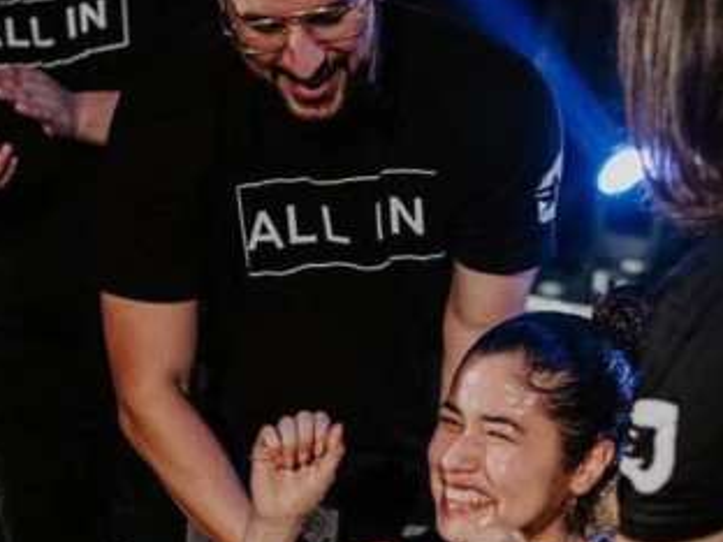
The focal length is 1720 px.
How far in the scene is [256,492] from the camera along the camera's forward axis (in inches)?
90.2

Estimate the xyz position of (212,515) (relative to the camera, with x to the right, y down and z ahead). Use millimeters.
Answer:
(-214, 351, 2493)

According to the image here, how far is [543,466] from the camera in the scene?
2.24 metres

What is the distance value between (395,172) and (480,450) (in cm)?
48

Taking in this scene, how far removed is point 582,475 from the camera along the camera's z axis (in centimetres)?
227

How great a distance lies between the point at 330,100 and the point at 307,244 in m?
0.22

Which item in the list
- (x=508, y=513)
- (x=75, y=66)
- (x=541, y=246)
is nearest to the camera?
(x=508, y=513)

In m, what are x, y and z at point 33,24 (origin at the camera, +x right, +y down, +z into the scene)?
(-0.59, -0.45, 3.17)

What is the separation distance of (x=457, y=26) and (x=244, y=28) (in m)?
0.42

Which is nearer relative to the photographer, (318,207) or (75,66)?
(318,207)

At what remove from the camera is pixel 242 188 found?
2.50 m

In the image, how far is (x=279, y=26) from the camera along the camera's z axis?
2.34 metres

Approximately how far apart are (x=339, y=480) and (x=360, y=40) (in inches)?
26.4

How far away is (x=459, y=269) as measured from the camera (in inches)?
103

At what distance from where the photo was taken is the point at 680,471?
1.54 metres

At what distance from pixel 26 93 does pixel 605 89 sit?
304cm

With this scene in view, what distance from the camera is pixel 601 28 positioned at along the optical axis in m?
5.78

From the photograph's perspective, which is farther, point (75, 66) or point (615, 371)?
point (75, 66)

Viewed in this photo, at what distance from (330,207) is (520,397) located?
0.45 metres

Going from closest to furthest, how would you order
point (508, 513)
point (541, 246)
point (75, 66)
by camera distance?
point (508, 513), point (541, 246), point (75, 66)

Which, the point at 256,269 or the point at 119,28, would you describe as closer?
the point at 256,269

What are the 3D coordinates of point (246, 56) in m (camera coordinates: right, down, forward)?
(-0.16, -0.30, 2.44)

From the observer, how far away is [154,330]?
2.54 metres
